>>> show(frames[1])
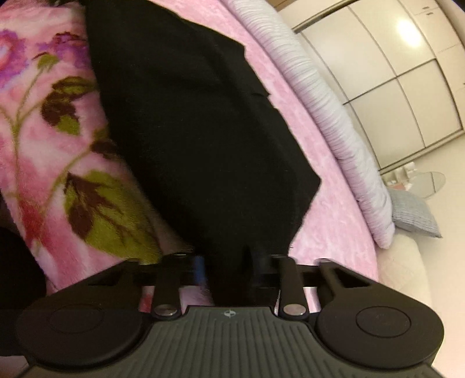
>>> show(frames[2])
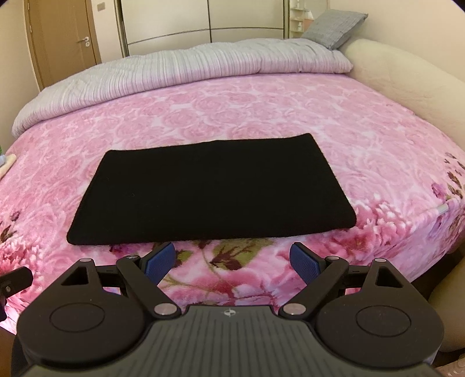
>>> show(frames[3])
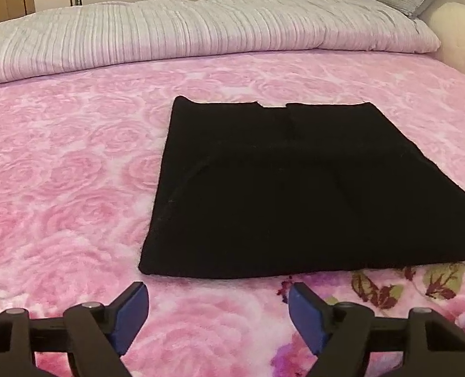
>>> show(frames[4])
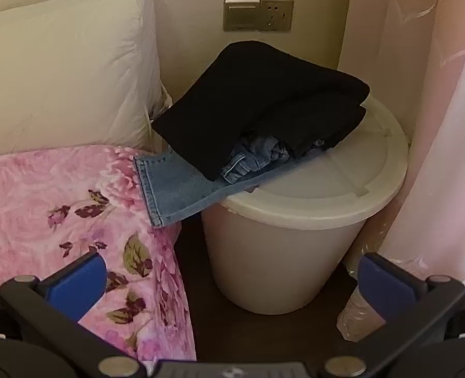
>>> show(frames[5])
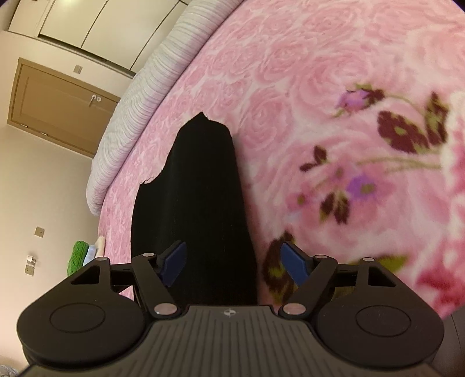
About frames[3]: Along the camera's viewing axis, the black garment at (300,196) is 39 centimetres out.
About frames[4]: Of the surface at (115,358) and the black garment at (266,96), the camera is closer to the surface at (115,358).
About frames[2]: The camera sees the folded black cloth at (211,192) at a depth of 32 centimetres.
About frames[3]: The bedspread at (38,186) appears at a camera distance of 44 centimetres.
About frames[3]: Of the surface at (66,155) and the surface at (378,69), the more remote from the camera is the surface at (378,69).
